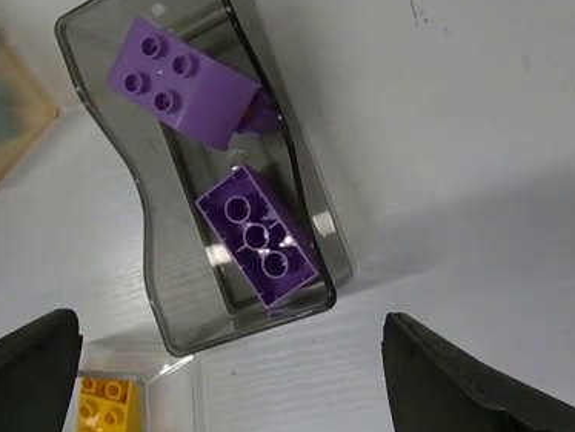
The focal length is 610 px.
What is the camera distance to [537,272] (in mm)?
277

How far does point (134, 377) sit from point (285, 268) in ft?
0.368

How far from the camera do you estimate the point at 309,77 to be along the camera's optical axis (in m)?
0.302

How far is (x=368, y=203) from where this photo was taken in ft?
0.972

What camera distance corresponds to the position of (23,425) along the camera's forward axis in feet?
0.363

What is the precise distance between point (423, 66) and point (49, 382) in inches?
8.80

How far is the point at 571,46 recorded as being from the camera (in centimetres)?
27.0

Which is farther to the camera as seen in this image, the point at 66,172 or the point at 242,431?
the point at 66,172

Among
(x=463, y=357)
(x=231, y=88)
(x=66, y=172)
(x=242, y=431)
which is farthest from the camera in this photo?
(x=66, y=172)

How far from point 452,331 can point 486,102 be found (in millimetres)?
107

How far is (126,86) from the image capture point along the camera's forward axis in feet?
0.805

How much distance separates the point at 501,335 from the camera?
0.925 ft

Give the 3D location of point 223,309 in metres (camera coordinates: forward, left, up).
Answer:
(0.317, 0.034, -0.050)

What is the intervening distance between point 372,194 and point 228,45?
0.337 ft

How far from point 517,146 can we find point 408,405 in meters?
0.184

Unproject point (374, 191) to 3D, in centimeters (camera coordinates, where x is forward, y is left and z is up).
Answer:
(29.5, -4.2, 1.2)

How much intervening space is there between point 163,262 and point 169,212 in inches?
1.29

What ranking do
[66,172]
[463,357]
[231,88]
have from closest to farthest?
[463,357]
[231,88]
[66,172]

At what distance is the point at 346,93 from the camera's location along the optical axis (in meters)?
0.297

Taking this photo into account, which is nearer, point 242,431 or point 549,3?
point 549,3

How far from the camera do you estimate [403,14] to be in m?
0.288

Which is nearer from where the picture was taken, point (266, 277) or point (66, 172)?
point (266, 277)

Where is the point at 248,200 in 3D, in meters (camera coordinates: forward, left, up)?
(0.286, 0.019, 0.007)
